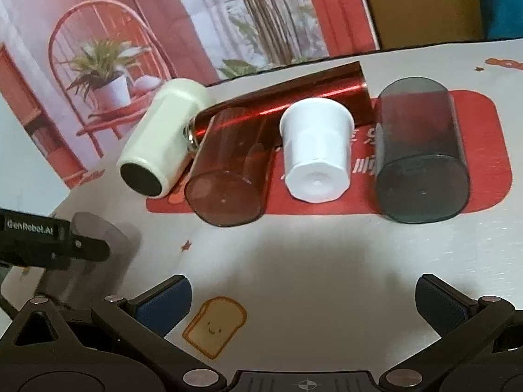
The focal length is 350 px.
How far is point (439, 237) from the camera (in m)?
0.216
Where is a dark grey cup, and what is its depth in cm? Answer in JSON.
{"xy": [419, 154], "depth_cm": 19.3}
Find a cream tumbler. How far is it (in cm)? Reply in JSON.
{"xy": [160, 140], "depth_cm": 34.3}
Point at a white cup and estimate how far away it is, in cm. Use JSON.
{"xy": [316, 149], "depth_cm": 25.1}
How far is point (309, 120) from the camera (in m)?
0.267
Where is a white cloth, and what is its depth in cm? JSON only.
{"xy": [412, 266], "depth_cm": 20.8}
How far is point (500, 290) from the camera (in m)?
0.173
